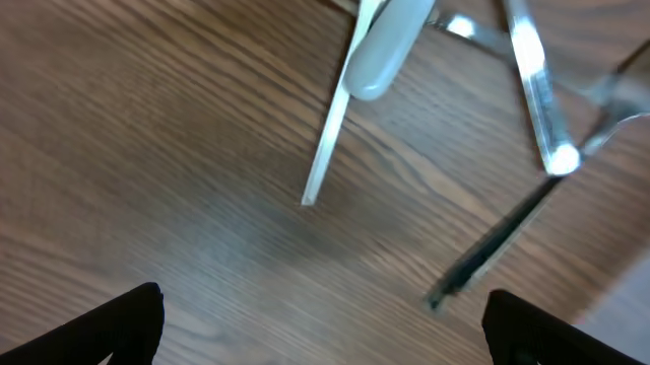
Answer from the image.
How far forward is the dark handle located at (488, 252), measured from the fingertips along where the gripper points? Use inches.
around 3.5 inches

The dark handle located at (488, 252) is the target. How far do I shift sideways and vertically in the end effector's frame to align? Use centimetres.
9.8 centimetres right and 5.2 centimetres down

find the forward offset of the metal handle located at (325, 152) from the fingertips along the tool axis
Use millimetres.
around 98 millimetres

